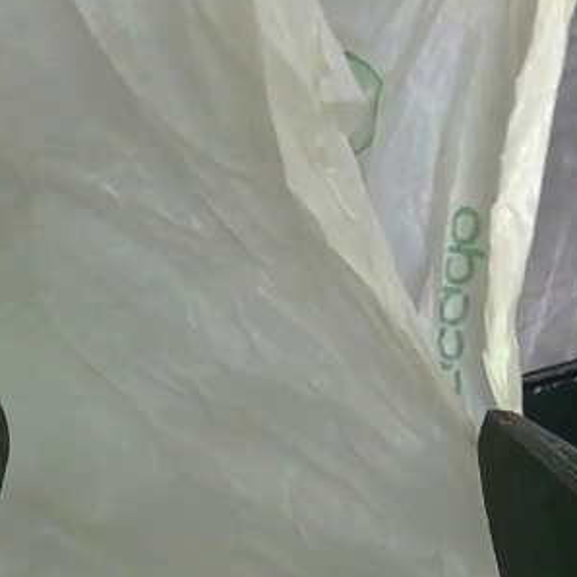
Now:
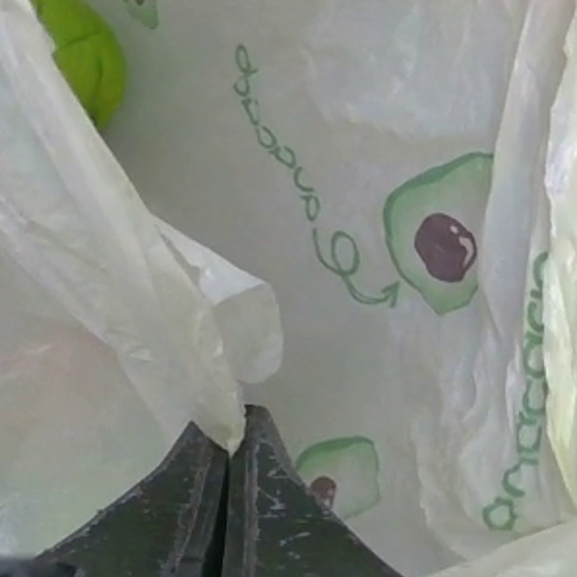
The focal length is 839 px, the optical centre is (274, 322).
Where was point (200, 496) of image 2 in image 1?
on the gripper
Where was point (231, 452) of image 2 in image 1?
on the gripper
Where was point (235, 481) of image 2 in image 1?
on the gripper
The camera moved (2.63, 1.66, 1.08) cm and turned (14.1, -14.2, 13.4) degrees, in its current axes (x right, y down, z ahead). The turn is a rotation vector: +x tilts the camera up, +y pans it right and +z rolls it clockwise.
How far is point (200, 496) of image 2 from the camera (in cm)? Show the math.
In image 1: it moves with the camera, so can't triangulate
Estimated depth ~ 9.9 cm
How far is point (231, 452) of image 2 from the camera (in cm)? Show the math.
In image 1: it moves with the camera, so can't triangulate
Estimated depth ~ 11.7 cm
